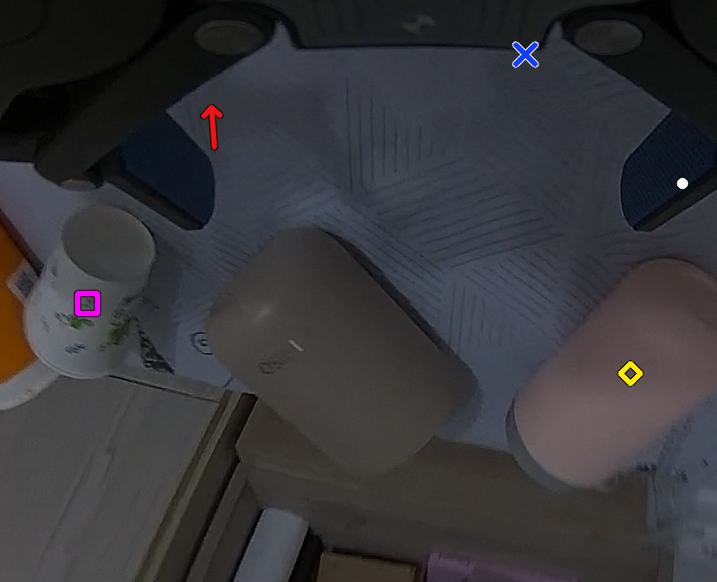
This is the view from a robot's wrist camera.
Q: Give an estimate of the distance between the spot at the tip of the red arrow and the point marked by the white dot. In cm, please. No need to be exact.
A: 21
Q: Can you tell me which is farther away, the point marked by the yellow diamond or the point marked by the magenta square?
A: point marked by the magenta square
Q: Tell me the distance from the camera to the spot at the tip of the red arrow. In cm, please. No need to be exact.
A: 26
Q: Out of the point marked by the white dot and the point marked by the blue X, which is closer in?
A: point marked by the white dot
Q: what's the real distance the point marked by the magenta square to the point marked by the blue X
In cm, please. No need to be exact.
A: 23
